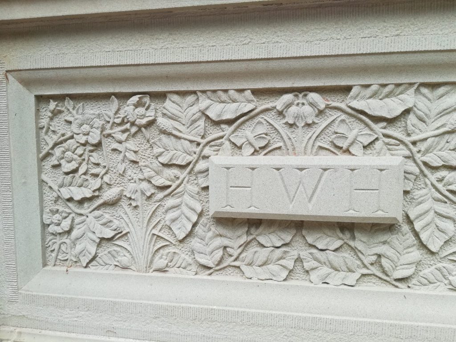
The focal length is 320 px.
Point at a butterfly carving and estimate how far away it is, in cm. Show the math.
Location: (352, 138)
Opposite edges: (334, 132), (368, 144)
Size in pixels = √((368 − 334)² + (144 − 132)²) = 36 px
Real size ≈ 7.5 cm
Distance = focal length × real size / size in pixels = 320 × 7.5 / 36 = 66.7 cm
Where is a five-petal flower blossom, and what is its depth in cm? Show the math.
Location: (139, 112)
Opposite edges: (134, 133), (143, 95)
Size in pixels = √((143 − 134)² + (133 − 95)²) = 39 px
Real size ≈ 8.8 cm
Distance = focal length × real size / size in pixels = 320 × 8.8 / 39 = 72.2 cm
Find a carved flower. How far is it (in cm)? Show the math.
Location: (300, 107)
Opposite edges: (277, 109), (325, 105)
Size in pixels = √((325 − 277)² + (109 − 105)²) = 48 px
Real size ≈ 10.1 cm
Distance = focal length × real size / size in pixels = 320 × 10.1 / 48 = 67.3 cm
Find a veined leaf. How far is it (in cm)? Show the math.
Location: (382, 99)
Opposite edges: (347, 99), (413, 98)
Size in pixels = √((413 − 347)² + (99 − 98)²) = 66 px
Real size ≈ 13.3 cm
Distance = focal length × real size / size in pixels = 320 × 13.3 / 66 = 64.5 cm
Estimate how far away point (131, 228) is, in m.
0.734
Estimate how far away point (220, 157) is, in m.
0.675
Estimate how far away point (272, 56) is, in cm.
64.6
